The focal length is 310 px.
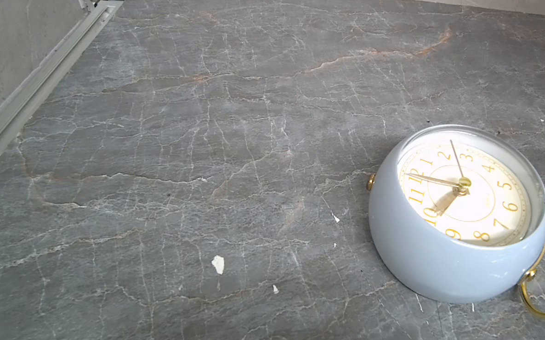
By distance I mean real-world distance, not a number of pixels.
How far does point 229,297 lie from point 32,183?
141 mm

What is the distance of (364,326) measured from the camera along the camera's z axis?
147mm

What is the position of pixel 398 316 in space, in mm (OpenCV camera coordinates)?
(65, 71, 147)

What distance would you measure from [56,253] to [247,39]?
220 mm

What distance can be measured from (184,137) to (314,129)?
91 millimetres

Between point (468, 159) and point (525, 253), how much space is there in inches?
2.07

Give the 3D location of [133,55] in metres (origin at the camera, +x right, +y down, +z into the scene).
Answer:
(-0.113, -0.090, 0.300)

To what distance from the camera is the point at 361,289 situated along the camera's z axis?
0.517ft

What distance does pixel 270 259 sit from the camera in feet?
0.569

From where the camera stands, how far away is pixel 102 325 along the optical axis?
16.2 centimetres

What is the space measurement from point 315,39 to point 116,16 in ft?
0.626

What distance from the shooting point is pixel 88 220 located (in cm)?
19.9

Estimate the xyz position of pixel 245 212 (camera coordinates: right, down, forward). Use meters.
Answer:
(-0.015, 0.025, 0.194)

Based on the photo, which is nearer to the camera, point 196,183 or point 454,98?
point 196,183

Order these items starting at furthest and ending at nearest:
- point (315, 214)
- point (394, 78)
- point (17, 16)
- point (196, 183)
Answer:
point (17, 16) > point (394, 78) > point (196, 183) > point (315, 214)

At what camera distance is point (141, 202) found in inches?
8.04

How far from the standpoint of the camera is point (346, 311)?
15.2 cm

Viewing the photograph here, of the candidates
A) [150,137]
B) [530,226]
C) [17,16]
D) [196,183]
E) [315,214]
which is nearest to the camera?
[530,226]

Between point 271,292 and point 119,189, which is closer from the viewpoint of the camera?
point 271,292

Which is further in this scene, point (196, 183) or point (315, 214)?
point (196, 183)

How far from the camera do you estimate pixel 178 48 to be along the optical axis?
11.98 inches

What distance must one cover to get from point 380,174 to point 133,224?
142 mm

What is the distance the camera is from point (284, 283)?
6.47 inches
